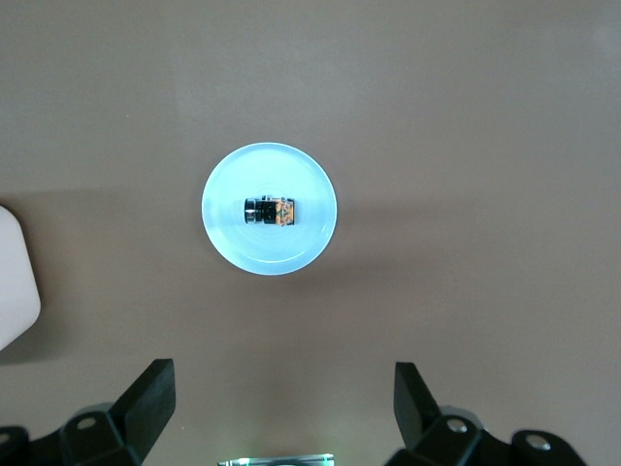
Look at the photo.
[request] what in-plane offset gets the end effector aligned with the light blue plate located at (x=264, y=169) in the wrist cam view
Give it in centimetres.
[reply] 5.2 centimeters left and 10.7 centimeters up should do it.
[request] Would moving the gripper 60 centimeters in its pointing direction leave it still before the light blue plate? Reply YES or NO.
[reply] NO
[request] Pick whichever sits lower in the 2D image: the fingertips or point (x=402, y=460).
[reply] In the 2D image, point (x=402, y=460) appears lower than the fingertips.
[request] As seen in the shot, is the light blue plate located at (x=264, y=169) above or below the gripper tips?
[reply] The light blue plate located at (x=264, y=169) appears above the gripper tips in the shot.
